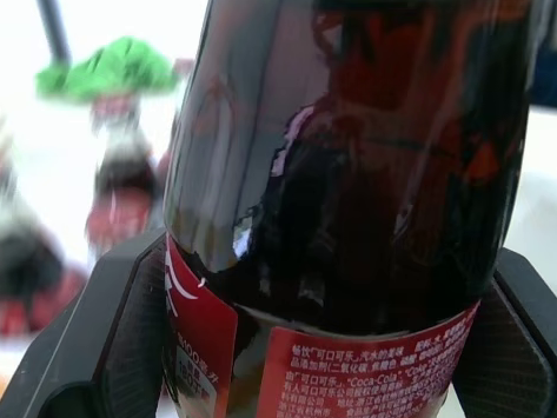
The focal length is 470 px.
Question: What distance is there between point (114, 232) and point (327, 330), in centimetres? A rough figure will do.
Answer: Around 28 centimetres.

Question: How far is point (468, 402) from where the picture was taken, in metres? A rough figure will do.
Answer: Estimated at 0.08 metres.

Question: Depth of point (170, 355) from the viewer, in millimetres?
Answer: Point (170, 355) sits about 76 millimetres away.

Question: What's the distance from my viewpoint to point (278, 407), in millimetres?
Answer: Its depth is about 63 millimetres.

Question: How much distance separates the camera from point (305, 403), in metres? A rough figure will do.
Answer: 0.06 metres or so.

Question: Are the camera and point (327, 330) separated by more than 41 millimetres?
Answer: Yes.

